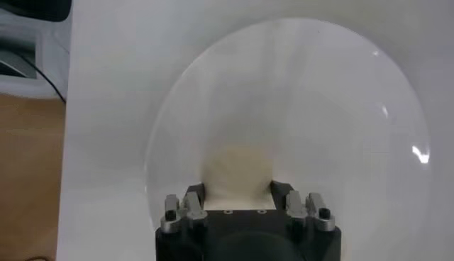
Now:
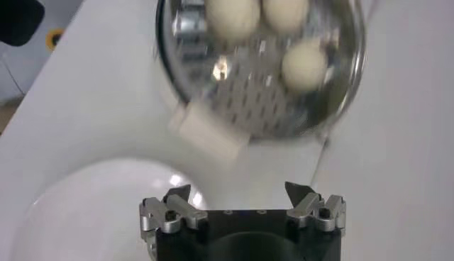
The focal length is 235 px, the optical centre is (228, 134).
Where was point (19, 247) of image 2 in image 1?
[159, 202]
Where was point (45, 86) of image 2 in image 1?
out of view
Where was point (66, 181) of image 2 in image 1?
[183, 88]
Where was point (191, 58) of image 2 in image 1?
out of view
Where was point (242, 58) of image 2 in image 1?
out of view
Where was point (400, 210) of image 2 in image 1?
out of view
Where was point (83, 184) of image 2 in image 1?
[208, 89]
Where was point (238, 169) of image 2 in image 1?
[428, 12]
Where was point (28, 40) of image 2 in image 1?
[69, 10]
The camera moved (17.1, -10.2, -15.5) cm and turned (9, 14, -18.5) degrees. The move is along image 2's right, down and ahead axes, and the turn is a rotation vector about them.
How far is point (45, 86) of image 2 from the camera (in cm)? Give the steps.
Same point in image 1: out of view, so can't triangulate
Depth by eye ≈ 37.3 cm
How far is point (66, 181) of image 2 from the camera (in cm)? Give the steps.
Same point in image 1: (183, 88)
Lens distortion: small
With the camera's turn undone = (183, 88) rotated by (-9, -14, 18.5) degrees = (134, 101)
Shift in y = 101 - 181 = -80 px
Pixels from centre = 101 - 134 = -33 px
Depth = (focal length × move down - pixels from centre × move ahead) / shift = (235 × (-10.2) - (-33) × (-15.5)) / (-80) = (-2397 - 511.5) / (-80) = -2908.5 / (-80) = 36.4 cm
